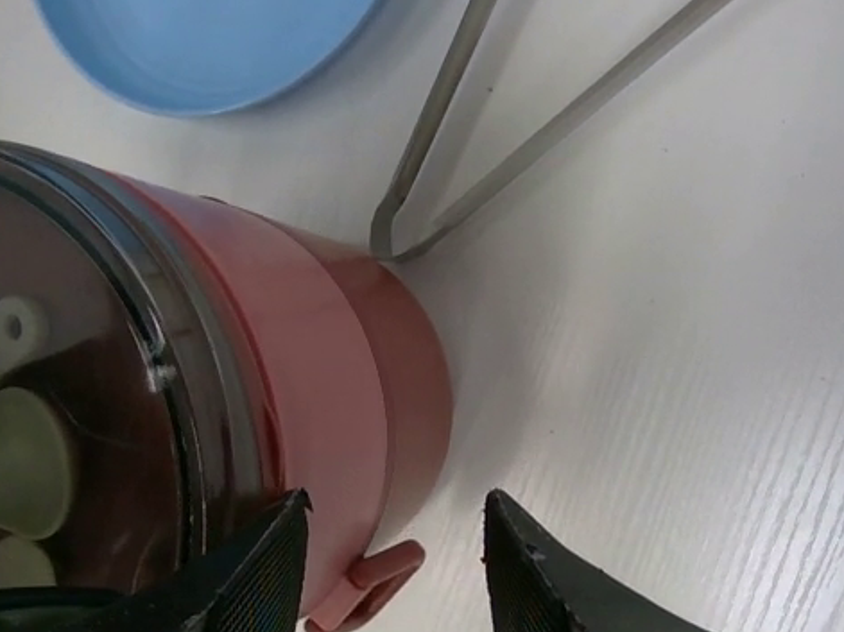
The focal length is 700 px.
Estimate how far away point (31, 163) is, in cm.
14.7
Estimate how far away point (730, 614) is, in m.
0.272
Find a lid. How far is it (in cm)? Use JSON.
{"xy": [22, 373], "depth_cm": 15.7}
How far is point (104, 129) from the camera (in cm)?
34.6
